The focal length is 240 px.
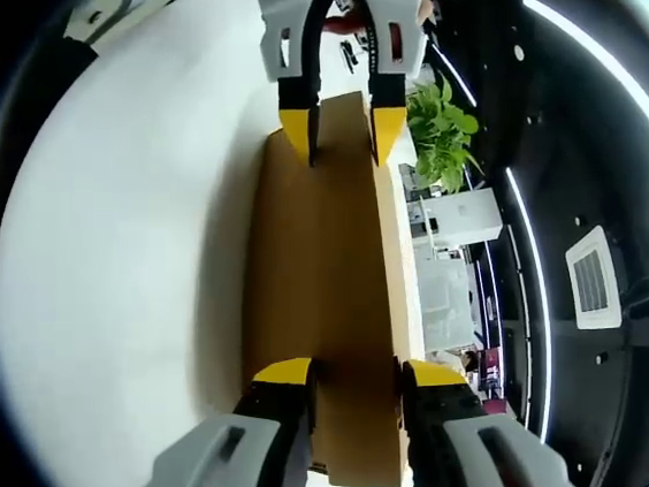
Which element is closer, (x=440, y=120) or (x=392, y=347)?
(x=392, y=347)

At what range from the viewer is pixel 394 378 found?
9.9 cm

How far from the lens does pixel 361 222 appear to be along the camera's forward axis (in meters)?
0.14

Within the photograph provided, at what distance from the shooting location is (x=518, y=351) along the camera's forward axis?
3764 mm

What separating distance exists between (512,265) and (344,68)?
18.663 feet

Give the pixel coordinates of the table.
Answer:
(114, 271)

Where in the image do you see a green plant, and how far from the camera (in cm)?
(441, 134), 58.2 cm

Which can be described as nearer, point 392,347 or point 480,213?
point 392,347

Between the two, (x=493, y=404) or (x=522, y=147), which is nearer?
(x=493, y=404)

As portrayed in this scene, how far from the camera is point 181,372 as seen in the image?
11.6 centimetres

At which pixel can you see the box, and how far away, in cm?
[328, 306], 12.5 cm

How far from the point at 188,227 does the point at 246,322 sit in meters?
0.08

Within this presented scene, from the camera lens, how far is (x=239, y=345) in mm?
163

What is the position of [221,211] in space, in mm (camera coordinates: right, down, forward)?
(-82, -26, 177)

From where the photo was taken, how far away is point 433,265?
1.15 meters

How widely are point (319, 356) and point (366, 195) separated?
0.10 meters

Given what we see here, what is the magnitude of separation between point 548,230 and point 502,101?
2.45 m

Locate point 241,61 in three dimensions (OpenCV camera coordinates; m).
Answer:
(-0.105, -0.216, 0.214)

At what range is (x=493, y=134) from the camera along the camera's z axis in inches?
142.16

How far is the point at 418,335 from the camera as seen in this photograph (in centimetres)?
82.0
